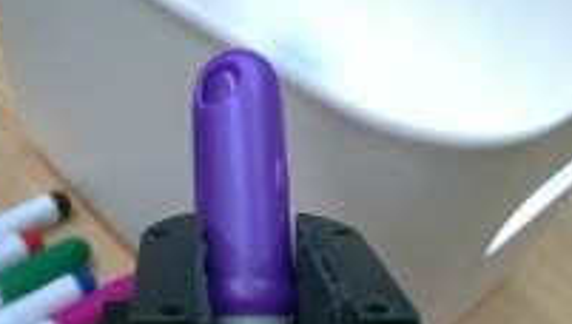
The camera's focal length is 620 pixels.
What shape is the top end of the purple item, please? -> Rounded, like a dome
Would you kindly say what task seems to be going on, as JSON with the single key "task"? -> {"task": "putting markers into a white container"}
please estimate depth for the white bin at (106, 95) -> Looks like 22.5 cm.
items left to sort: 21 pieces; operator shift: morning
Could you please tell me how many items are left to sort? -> There are 21 pieces left to sort.
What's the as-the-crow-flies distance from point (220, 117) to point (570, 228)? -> Best guess: 29.3 cm.
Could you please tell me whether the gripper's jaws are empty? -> No, they aren't.
